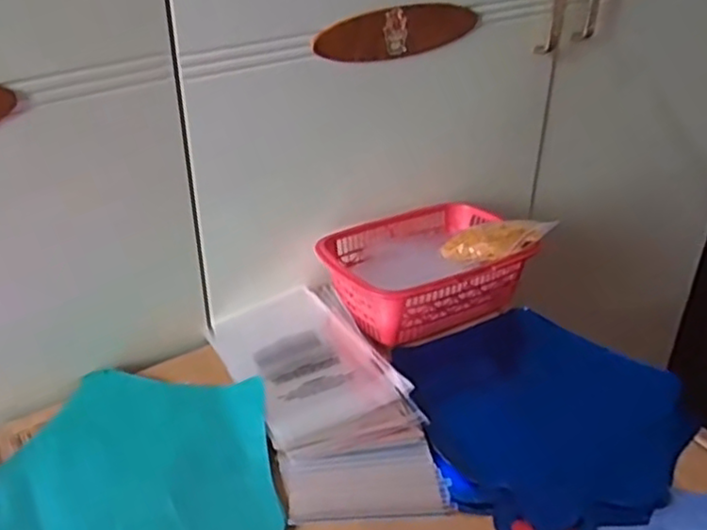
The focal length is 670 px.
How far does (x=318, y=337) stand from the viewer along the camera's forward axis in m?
0.677

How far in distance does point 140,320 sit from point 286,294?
157 millimetres

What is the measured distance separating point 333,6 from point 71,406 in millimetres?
632

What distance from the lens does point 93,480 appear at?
52.3 cm

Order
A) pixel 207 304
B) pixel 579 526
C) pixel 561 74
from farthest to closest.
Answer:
pixel 561 74 > pixel 207 304 > pixel 579 526

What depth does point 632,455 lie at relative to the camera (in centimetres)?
55.9

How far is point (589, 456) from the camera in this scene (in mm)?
561

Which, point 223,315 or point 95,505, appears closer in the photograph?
point 95,505

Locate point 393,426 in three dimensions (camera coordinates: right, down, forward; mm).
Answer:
(32, 134, 570)

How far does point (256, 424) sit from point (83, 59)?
46.2cm

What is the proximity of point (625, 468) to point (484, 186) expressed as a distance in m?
0.387

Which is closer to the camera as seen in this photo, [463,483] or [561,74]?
[463,483]

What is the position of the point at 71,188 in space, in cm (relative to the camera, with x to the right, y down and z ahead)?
(-30.3, -8.2, 69.9)

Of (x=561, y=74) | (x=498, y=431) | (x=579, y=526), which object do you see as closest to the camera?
(x=579, y=526)

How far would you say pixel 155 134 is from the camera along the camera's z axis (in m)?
0.714

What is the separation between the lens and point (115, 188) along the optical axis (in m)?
0.712

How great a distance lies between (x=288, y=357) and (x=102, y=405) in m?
0.175

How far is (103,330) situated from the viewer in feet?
2.222

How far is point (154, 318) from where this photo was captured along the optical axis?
0.700 m

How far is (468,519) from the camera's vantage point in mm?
498

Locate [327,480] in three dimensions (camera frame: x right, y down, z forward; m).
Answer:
(-0.020, 0.163, 0.517)

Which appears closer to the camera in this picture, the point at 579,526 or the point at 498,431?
the point at 579,526

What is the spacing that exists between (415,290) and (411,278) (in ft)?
0.262
